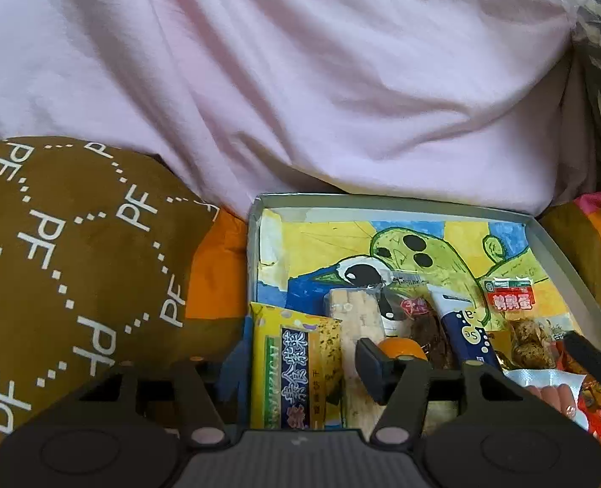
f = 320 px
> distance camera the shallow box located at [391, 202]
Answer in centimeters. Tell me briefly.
The shallow box located at [391, 202] has a depth from the camera of 30.9 cm.
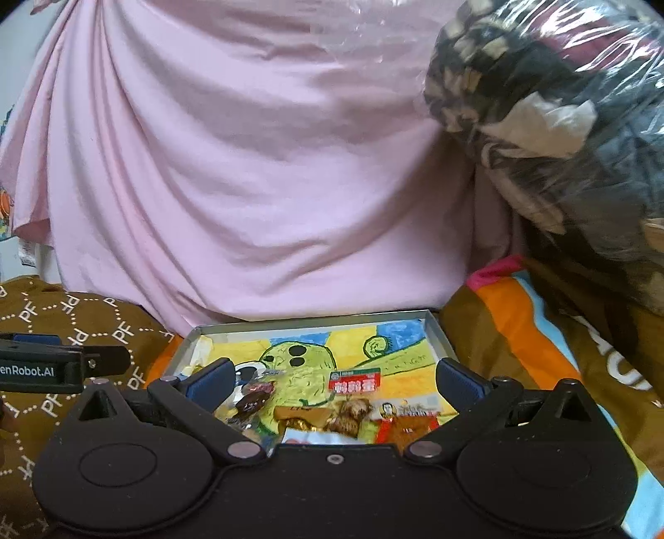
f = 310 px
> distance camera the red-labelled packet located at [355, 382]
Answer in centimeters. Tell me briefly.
The red-labelled packet located at [355, 382] has a depth from the camera of 33.3 cm.
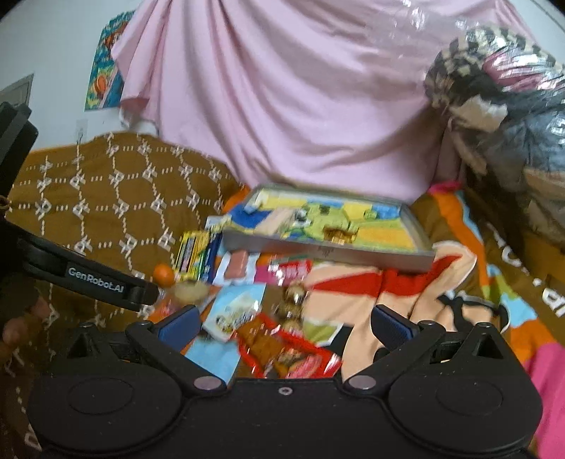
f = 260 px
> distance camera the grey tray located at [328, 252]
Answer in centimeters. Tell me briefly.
The grey tray located at [328, 252] has a depth from the camera of 39.8 cm.
